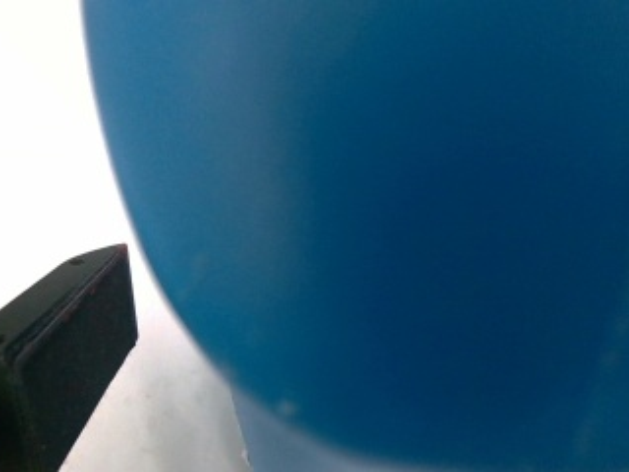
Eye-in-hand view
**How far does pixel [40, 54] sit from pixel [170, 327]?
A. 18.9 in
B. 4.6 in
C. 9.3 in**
C

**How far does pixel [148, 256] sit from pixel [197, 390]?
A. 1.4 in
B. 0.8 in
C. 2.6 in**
C

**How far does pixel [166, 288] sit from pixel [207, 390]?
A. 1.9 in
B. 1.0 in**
A

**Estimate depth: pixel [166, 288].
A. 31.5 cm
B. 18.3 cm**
B

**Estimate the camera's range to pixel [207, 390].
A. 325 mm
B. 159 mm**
B

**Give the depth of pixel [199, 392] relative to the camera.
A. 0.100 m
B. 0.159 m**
B

